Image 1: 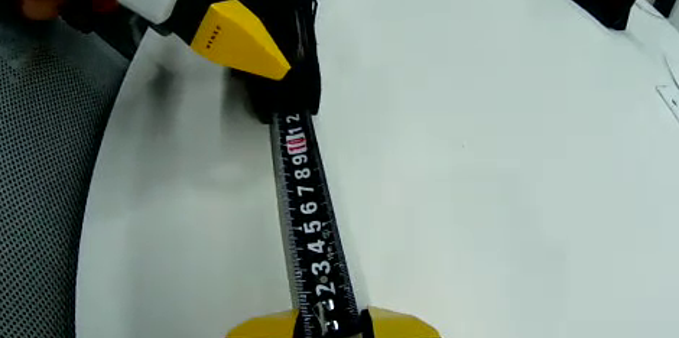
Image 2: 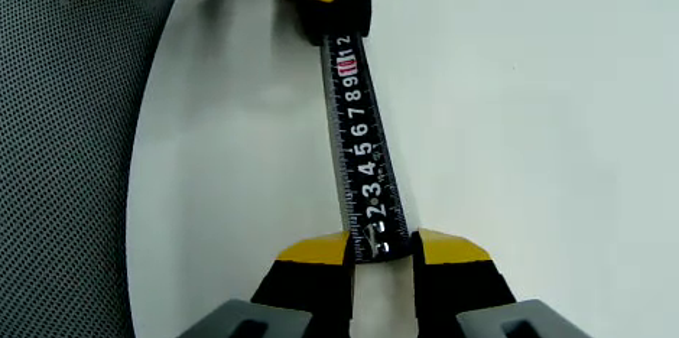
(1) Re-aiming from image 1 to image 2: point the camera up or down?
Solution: down
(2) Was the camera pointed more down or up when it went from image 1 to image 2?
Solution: down
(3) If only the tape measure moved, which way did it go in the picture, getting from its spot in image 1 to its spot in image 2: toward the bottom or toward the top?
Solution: toward the top
